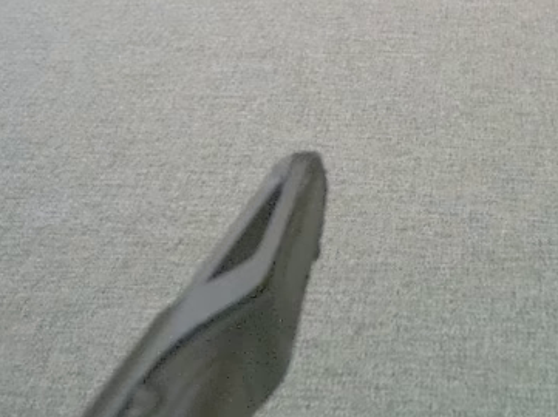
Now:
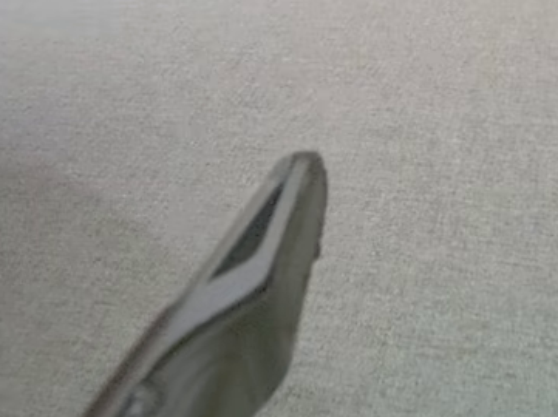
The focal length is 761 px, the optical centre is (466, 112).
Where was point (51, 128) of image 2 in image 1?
out of view
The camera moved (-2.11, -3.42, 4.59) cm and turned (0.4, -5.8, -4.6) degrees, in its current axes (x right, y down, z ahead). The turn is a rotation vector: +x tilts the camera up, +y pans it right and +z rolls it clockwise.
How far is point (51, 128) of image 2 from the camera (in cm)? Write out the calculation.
Match in image 1: out of view, so can't triangulate
Estimated depth ≈ 27.8 cm
